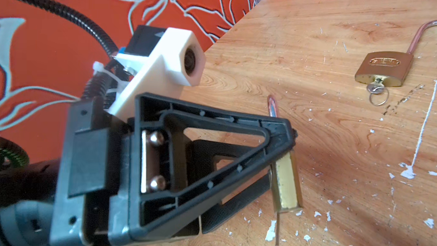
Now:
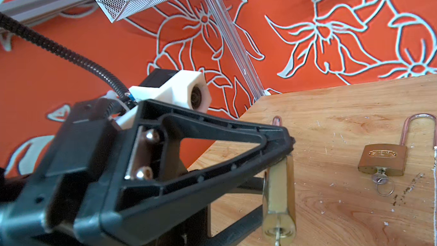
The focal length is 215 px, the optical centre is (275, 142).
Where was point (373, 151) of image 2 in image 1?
[375, 59]
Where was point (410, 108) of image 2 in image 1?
[429, 15]
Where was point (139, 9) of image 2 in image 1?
out of view
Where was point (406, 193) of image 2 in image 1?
[400, 103]
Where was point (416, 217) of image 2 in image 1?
[404, 126]
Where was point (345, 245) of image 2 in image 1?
[327, 149]
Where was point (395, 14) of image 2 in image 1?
out of view
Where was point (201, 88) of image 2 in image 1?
moved
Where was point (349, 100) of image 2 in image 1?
[361, 5]
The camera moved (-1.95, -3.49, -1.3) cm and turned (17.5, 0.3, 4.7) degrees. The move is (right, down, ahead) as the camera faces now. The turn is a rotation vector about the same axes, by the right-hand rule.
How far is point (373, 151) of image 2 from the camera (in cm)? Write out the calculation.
Match in image 1: (375, 59)
Lens distortion: small, but non-square pixels can throw off triangulation
Estimated depth ≈ 31.7 cm
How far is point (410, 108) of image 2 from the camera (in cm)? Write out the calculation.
Match in image 1: (429, 15)
Lens distortion: small, but non-square pixels can throw off triangulation
Estimated depth ≈ 37.5 cm
